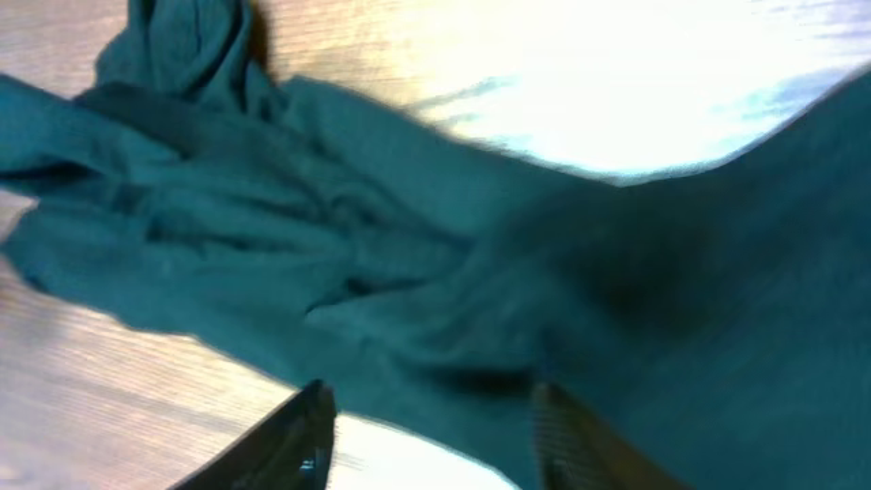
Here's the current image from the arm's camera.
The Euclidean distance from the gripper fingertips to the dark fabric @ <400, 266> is 10.5cm.
